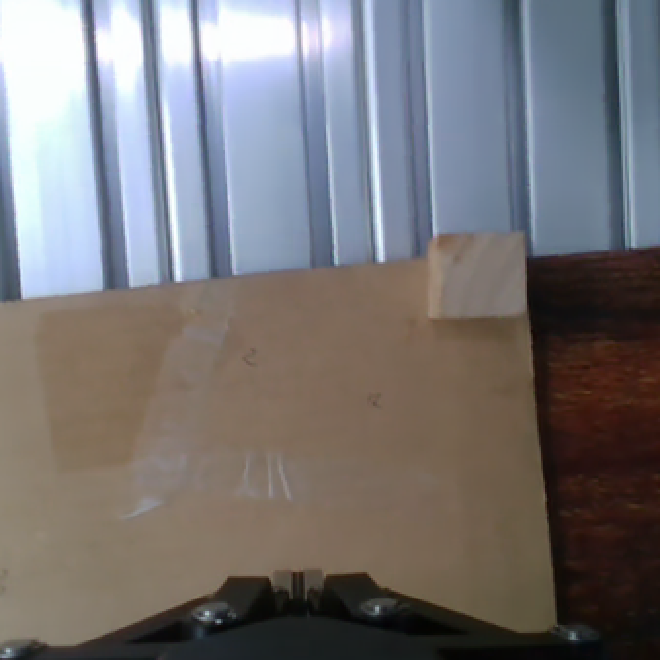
I'm curious how wide the small block is. 0.034 metres
How far into the scene is the cardboard sheet, counting from the camera? 0.325 metres
how far away is the small block from the camera in this shot 0.307 metres
